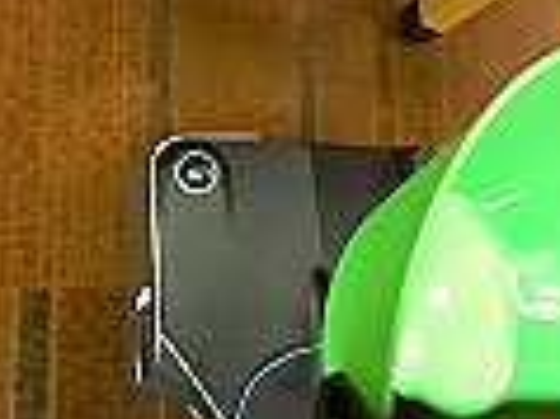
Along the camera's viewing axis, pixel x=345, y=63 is 102 centimeters out.
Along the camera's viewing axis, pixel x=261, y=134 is 92 centimeters out.
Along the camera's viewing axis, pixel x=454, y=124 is 115 centimeters out.
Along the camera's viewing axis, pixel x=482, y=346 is 19 centimeters out.
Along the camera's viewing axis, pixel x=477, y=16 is 123 centimeters out.
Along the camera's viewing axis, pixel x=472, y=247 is 19 centimeters out.
